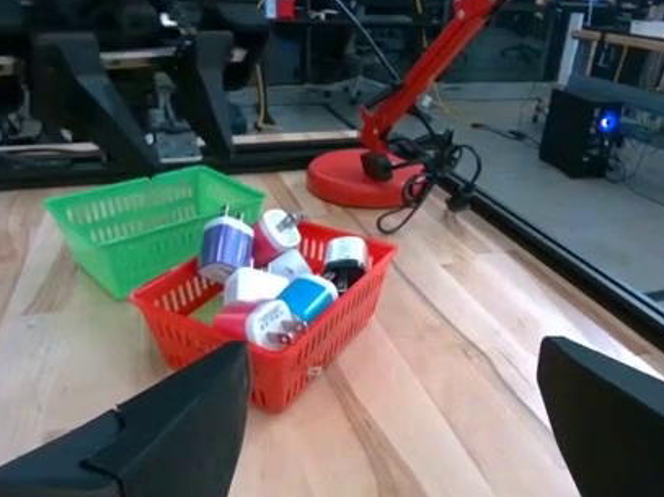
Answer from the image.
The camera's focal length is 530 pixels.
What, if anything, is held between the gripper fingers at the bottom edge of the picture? The gripper is not holding anything, as its fingers are open and apart.
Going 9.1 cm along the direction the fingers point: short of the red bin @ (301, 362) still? yep
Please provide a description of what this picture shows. The picture shows a wooden tabletop in a workshop-like room, with a red basket of assorted plug adapters beside an empty green basket, a red lamp-like stand behind them, and dark robotic grippers in view.
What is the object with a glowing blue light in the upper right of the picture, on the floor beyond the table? It is a black, box-shaped device that resembles a computer tower.
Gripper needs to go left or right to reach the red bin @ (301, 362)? left
